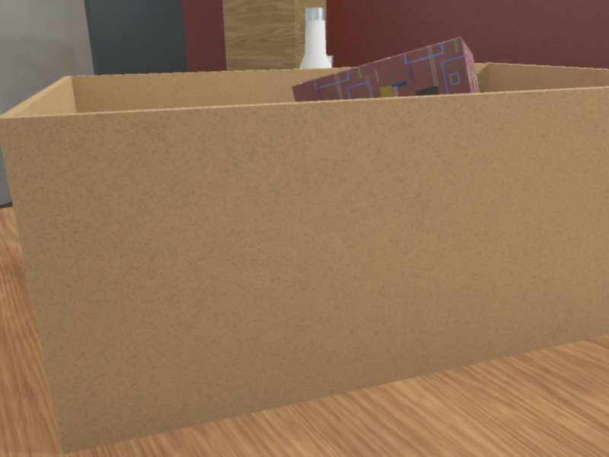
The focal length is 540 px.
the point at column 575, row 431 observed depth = 369 mm
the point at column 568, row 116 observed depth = 397 mm
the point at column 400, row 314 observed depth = 406 mm
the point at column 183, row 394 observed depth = 369 mm
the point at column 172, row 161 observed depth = 317 mm
